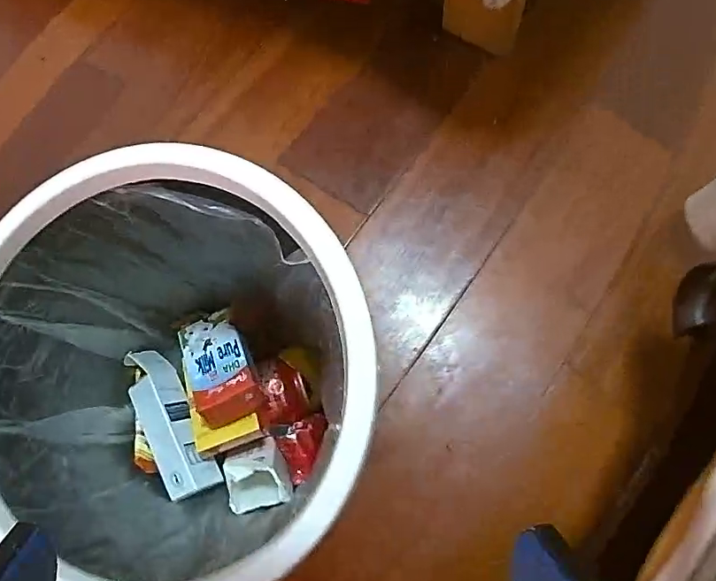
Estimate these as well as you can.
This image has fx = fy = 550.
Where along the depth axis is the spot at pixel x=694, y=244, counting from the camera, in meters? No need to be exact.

0.53 m.

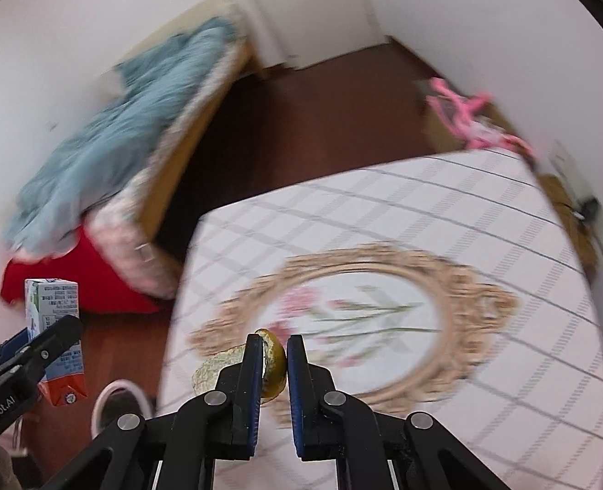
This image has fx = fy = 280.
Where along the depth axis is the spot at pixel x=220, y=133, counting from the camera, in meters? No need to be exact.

1.71 m.

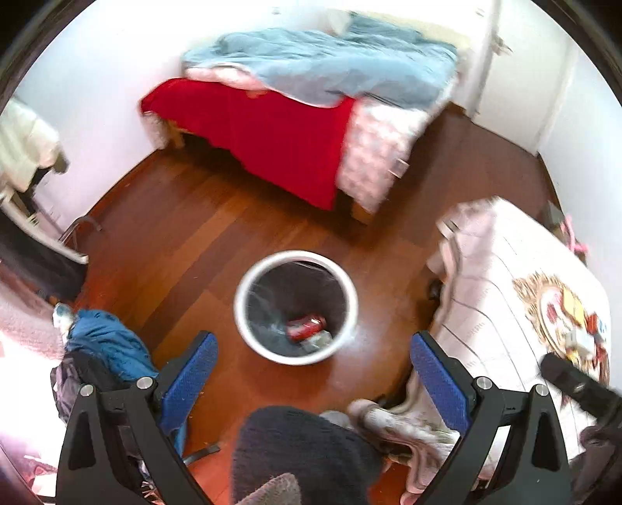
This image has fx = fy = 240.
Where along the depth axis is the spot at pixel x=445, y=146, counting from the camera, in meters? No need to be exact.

1.29 m.

